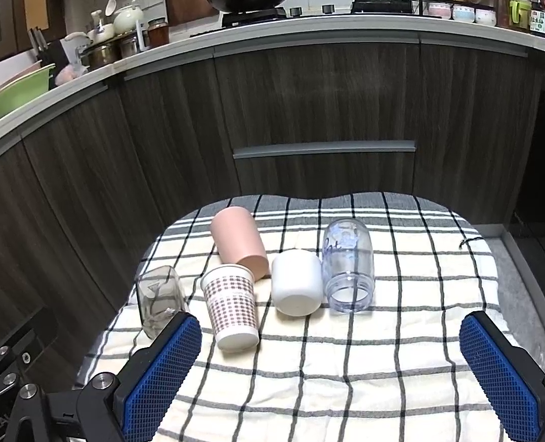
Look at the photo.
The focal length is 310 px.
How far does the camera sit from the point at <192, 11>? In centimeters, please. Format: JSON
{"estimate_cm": 121.1}
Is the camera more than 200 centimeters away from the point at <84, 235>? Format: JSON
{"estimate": false}
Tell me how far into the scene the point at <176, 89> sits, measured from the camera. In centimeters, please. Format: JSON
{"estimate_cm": 91.6}
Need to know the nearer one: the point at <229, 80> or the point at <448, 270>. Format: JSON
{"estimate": "point at <448, 270>"}
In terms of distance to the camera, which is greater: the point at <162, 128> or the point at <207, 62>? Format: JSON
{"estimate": "point at <162, 128>"}
